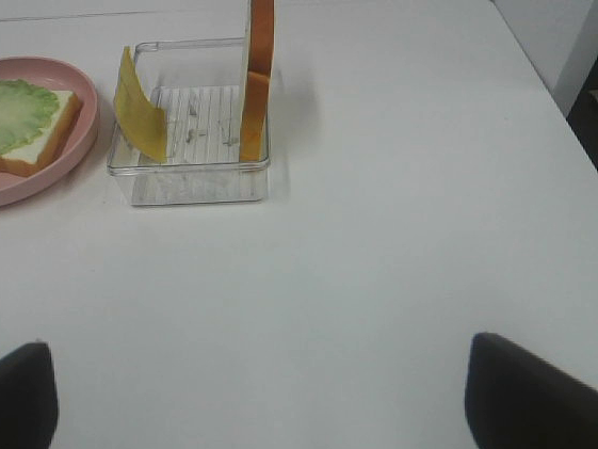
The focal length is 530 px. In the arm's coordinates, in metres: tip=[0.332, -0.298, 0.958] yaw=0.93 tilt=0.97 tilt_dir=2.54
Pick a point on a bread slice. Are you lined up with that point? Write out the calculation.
Bread slice: at (23, 160)
Where the gripper would land if lowered vertically: below the picture
Error right in the picture ~ -0.213 m
Error up in the picture ~ 0.284 m
Picture right, in the arm's axes = (cos(yaw), sin(yaw)) = (cos(0.93), sin(0.93)) = (0.598, 0.802)
Picture up, in the arm's axes = (-sin(yaw), cos(yaw)) = (-0.802, 0.598)
Move = error right * picture right + error up * picture up = -0.213 * (0.598, 0.802) + 0.284 * (-0.802, 0.598) = (-0.355, -0.001) m
Target = tip + move = (0.332, -0.298) + (-0.355, -0.001) = (-0.023, -0.299) m
Distance to move = sqrt((-0.355)**2 + (-0.001)**2) = 0.355 m
Lined up (within 0.02 m)? 0.355 >= 0.02, so no
